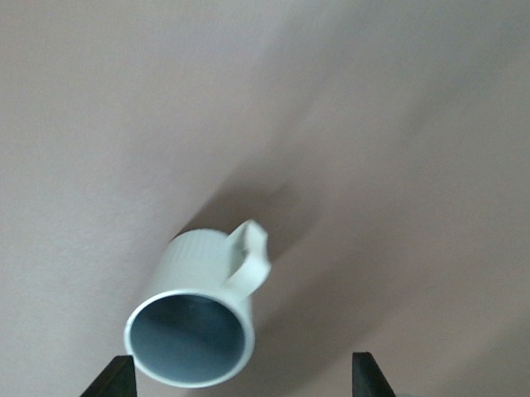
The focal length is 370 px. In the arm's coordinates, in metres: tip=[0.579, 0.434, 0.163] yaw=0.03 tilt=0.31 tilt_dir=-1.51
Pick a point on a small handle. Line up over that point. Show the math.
Small handle: pixel (250, 238)
Spot straight below the gripper: (250, 269)
Error right in the image ~ -0.001 m
Error up in the image ~ 0.000 m
Image right, in the arm's axes = (cos(yaw), sin(yaw)) = (cos(0.03), sin(0.03)) = (1.000, 0.030)
Image up, in the arm's axes = (-sin(yaw), cos(yaw)) = (-0.030, 1.000)
Move = error right * image right + error up * image up = -0.001 * (1.000, 0.030) + 0.000 * (-0.030, 1.000) = (-0.001, 0.000) m
New position = tip + move = (0.579, 0.434) + (-0.001, 0.000) = (0.578, 0.434) m
Length of the move = sqrt((-0.001)**2 + 0.000**2) = 0.001 m
Lined up before moving (within 0.02 m)? 0.001 < 0.02, so yes
